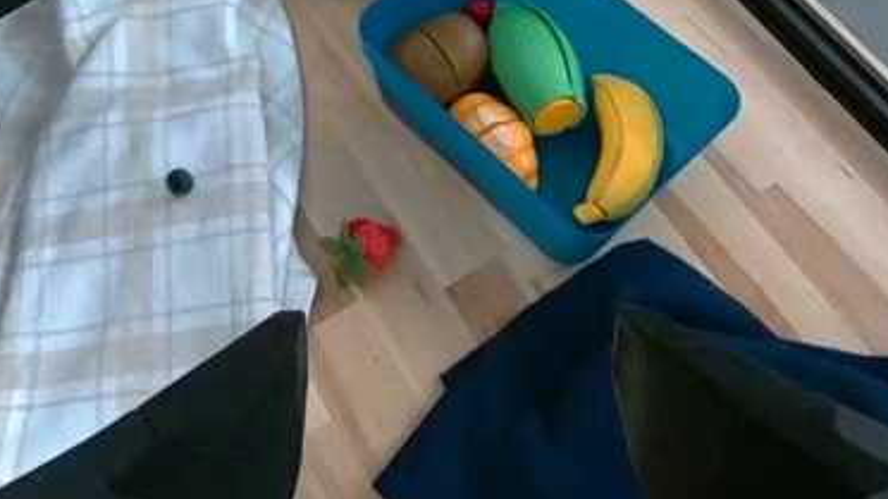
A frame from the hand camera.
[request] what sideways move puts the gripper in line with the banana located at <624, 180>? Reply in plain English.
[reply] 114 mm right to line up with the banana located at <624, 180>.
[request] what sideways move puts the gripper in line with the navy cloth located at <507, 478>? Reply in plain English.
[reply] 44 mm right to line up with the navy cloth located at <507, 478>.
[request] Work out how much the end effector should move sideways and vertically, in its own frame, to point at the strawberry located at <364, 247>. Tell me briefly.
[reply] Shift 29 mm left and 111 mm down.
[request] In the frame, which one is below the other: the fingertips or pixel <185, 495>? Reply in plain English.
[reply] In the frame, pixel <185, 495> is below the fingertips.
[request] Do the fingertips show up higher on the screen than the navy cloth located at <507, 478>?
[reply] Yes.
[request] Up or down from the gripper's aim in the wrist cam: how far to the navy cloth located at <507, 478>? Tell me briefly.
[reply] Target offset 209 mm down.
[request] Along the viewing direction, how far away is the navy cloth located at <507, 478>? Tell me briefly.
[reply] Approximately 391 mm.
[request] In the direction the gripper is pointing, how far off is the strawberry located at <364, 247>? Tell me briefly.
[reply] Roughly 290 mm.
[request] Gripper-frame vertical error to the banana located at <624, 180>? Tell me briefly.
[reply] Shift 80 mm down.
